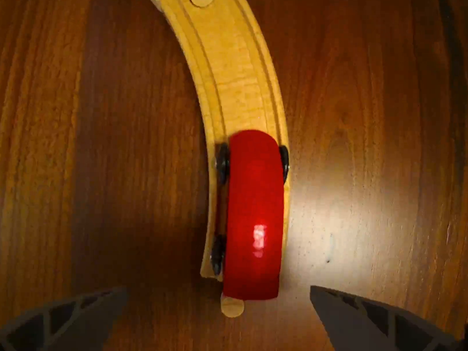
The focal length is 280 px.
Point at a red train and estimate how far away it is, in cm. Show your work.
Position in the image: (253, 212)
Opposite edges: (245, 300), (254, 130)
Span in pixels = sqrt((254 - 245)**2 + (300 - 130)**2) = 170 px
Actual span ~ 7.5 cm
Distance from the camera = focal length * actual span / span in pixels = 280 * 7.5 / 170 = 12.4 cm
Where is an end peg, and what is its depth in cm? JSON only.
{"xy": [231, 307], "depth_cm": 14.7}
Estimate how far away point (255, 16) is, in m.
0.141
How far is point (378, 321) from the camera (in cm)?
8.0
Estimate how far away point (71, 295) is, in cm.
15.0
